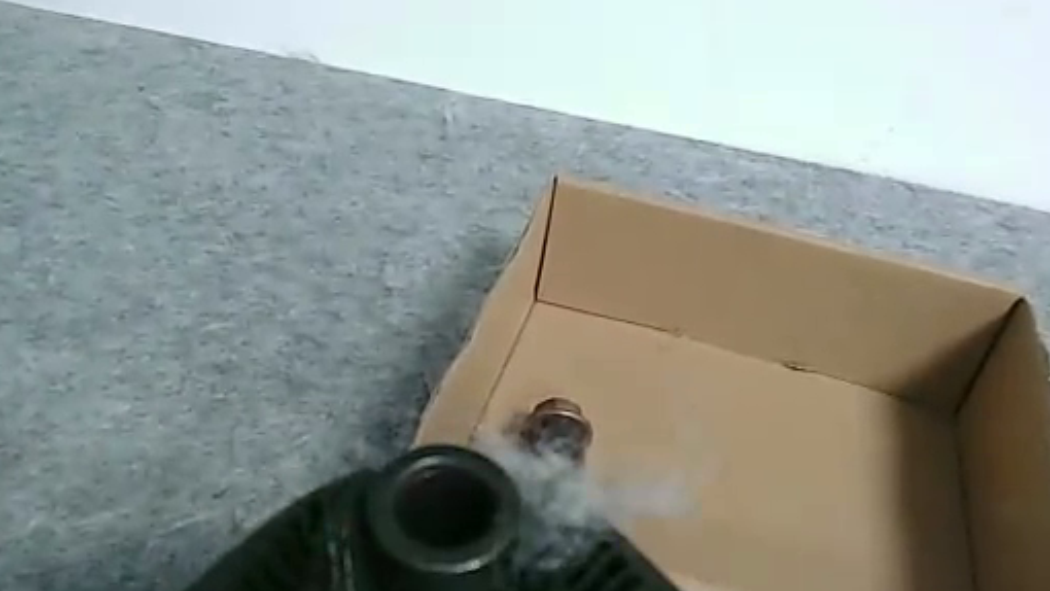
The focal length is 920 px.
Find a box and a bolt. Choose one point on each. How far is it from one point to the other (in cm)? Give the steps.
Box: pixel (880, 538), depth: about 27.0 cm
Bolt: pixel (556, 425), depth: about 26.5 cm
Difference in the image plane: about 10.0 cm
Depth difference = 27.0 - 26.5 = 0.5 cm
Total distance = sqrt(difference in the image plane^2 + depth difference^2) = sqrt(10.0^2 + 0.5^2) = 10.0 cm
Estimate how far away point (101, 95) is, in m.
0.427
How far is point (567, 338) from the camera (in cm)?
32.5
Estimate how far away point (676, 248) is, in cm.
31.1
